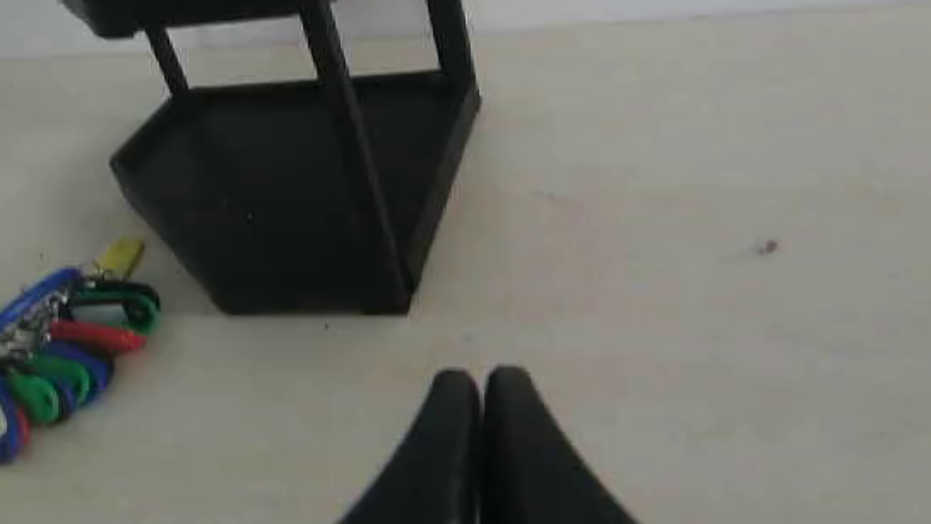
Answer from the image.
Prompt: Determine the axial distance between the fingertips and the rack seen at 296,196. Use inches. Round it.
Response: 15 inches

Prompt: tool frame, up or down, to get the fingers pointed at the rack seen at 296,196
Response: down

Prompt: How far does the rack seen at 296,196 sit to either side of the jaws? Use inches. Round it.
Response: left: 4 inches

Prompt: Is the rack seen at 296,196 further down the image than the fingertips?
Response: no

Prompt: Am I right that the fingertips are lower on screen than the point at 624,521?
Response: no

